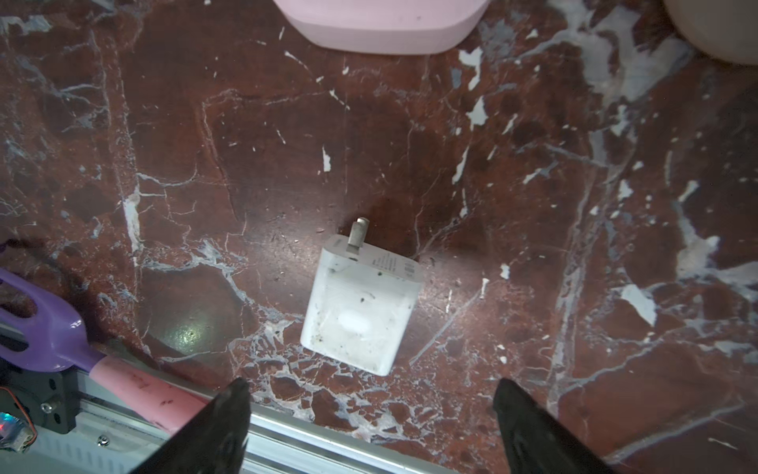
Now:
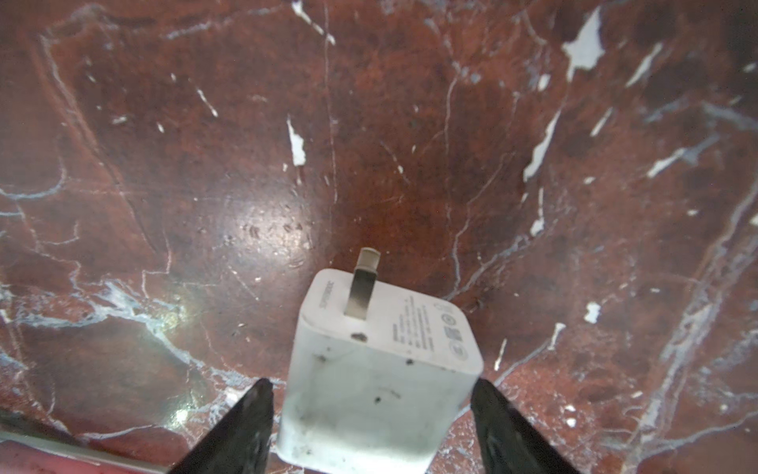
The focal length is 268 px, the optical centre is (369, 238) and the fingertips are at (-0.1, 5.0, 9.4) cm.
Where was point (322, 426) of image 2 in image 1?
[330, 319]
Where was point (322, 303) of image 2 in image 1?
[334, 245]
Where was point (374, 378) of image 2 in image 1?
[361, 284]
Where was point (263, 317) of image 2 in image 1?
[296, 267]
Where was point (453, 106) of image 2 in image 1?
[411, 142]
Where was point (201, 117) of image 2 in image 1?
[276, 144]
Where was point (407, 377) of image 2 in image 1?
[378, 284]
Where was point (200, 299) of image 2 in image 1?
[259, 253]
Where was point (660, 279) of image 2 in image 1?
[543, 248]
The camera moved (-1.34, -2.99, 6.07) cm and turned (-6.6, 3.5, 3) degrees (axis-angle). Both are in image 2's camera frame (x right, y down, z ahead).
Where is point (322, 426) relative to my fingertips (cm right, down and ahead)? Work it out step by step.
Match in image 1: (330, 319)
Lens distortion: small
With the camera's turn undone = (330, 319) rotated by (6.6, -3.5, -3) degrees = (318, 289)
Shift in y = 289 − 426 = -137 px
Pixels from centre = 289 − 238 = 51 px
Depth = (focal length × move down − pixels from centre × move ahead) / shift = (268 × (-2.99) − 51 × 6.07) / (-137) = (-801.32 − 309.57) / (-137) = -1110.89 / (-137) = 8.1 cm
Right of the camera ≈ -1.4 cm
Down from the camera ≈ 5.3 cm
Offset = (right, down, depth) − fingertips = (-1.4, 5.3, 8.1) − (-0.1, 5.0, 9.4) = (-1.3, 0.3, -1.3) cm
Would closing now pinch that exact spot? yes
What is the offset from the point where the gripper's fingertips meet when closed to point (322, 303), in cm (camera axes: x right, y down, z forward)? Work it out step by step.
Match in image 1: (334, 245)
Lens distortion: small
With the camera's turn undone = (334, 245) rotated by (6.6, -3.5, -3) degrees = (317, 216)
Shift in y = 216 − 303 = -87 px
Pixels from centre = 216 − 238 = -22 px
Depth = (focal length × move down − pixels from centre × move ahead) / shift = (268 × (-2.99) − (-22) × 6.07) / (-87) = (-801.32 − (-133.54)) / (-87) = -667.78 / (-87) = 7.7 cm
Right of the camera ≈ -1.3 cm
Down from the camera ≈ 1.7 cm
Offset = (right, down, depth) − fingertips = (-1.3, 1.7, 7.7) − (-0.1, 5.0, 9.4) = (-1.2, -3.3, -1.7) cm
Would closing now pinch that exact spot? no
